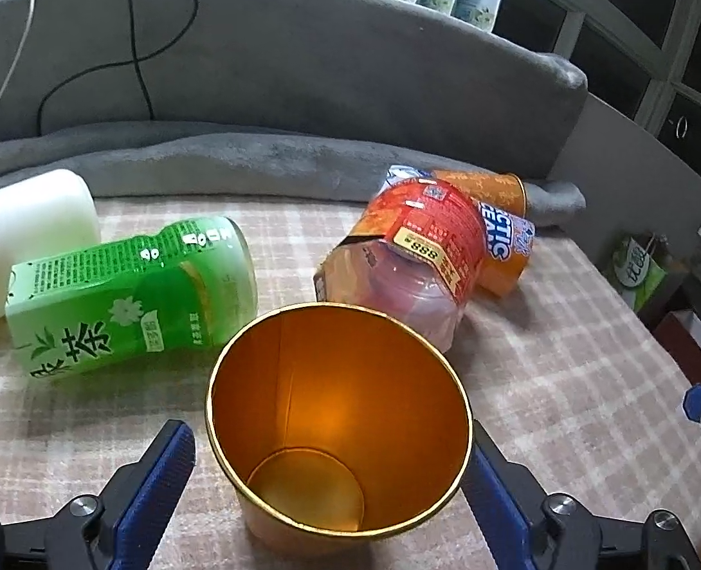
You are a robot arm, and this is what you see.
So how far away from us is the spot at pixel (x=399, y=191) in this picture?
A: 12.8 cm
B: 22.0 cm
B
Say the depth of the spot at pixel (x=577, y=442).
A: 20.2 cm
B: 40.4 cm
A
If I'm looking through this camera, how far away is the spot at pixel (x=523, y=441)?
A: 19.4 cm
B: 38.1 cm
A
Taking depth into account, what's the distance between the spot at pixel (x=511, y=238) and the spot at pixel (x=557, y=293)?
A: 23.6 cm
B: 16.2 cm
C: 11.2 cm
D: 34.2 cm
C
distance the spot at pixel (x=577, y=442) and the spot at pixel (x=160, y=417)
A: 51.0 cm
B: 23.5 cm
B
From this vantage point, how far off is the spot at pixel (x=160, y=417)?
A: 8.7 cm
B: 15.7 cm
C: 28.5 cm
B
